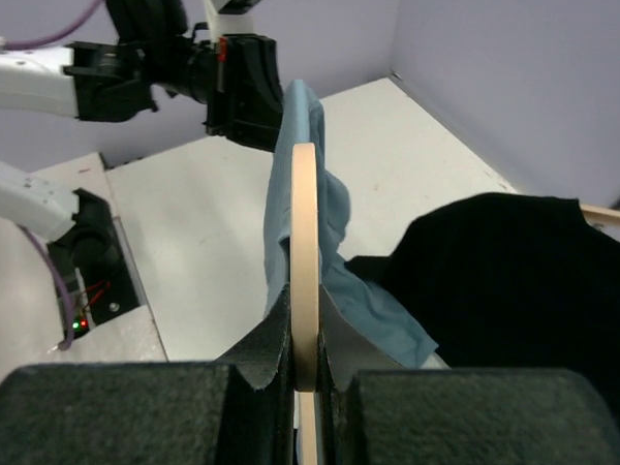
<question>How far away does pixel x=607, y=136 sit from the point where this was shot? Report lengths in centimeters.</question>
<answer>About 64.2 centimeters.</answer>
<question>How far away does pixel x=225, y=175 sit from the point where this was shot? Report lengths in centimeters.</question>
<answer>About 81.8 centimeters.</answer>
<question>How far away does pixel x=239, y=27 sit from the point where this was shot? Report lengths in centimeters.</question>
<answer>About 38.2 centimeters.</answer>
